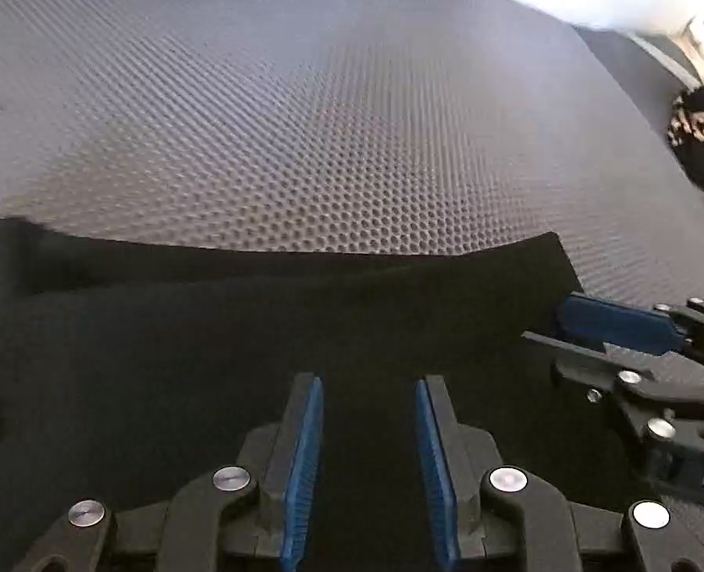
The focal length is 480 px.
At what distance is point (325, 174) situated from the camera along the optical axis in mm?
231

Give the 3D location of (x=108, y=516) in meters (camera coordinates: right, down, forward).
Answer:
(-0.042, 0.040, 0.068)

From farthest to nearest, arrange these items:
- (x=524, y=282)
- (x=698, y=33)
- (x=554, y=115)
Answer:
1. (x=698, y=33)
2. (x=554, y=115)
3. (x=524, y=282)

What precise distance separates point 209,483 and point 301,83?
0.236 m

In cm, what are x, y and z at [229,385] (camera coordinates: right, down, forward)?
(-4.0, 3.2, 14.9)

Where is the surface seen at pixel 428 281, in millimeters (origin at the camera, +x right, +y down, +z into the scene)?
(32, -2, 198)

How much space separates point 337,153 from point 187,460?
0.557ft

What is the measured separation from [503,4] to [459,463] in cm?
55.9

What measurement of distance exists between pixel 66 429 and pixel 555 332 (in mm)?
204

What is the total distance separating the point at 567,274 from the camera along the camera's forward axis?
229 millimetres

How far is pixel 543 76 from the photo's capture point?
41.2 centimetres

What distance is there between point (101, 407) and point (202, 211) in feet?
0.317

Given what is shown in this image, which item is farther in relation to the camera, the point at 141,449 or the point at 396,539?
the point at 396,539

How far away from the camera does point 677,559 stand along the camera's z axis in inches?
2.10

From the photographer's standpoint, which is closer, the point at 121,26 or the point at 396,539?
the point at 396,539

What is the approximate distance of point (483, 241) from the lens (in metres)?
0.255

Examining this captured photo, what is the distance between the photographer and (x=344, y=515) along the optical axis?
149 millimetres

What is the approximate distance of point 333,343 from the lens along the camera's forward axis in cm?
17.3

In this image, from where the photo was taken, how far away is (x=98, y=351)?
134 mm

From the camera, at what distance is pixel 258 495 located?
0.079 m

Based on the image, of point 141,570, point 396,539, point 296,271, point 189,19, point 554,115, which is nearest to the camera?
point 141,570

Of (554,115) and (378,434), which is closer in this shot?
(378,434)

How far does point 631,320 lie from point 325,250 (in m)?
0.137
